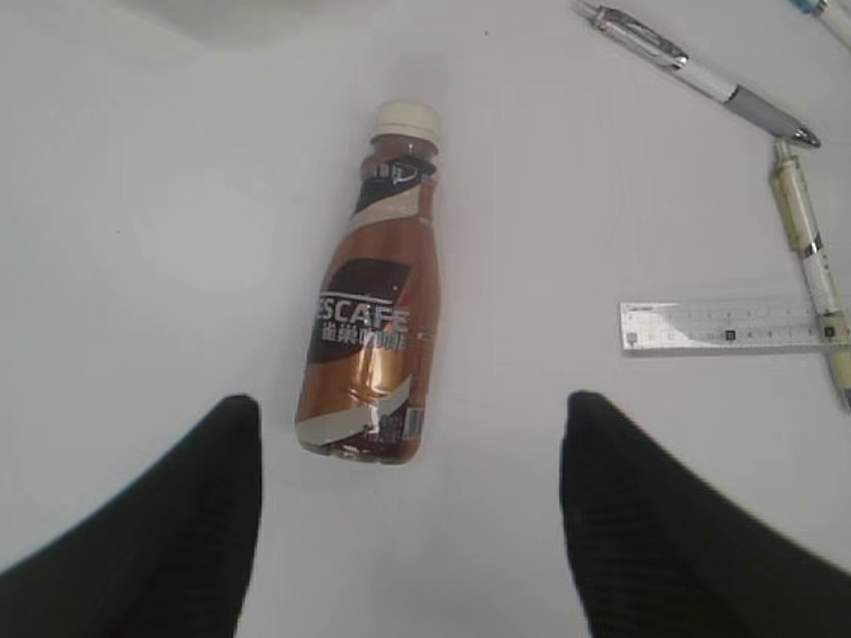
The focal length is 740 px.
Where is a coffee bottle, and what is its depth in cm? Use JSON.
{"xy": [373, 313], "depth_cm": 31.6}
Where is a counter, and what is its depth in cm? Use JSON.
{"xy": [96, 261], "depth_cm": 36.6}
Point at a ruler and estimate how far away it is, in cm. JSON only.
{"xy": [726, 324], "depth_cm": 38.4}
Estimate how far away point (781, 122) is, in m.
0.391
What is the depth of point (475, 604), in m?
0.362
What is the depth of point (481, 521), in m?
0.367
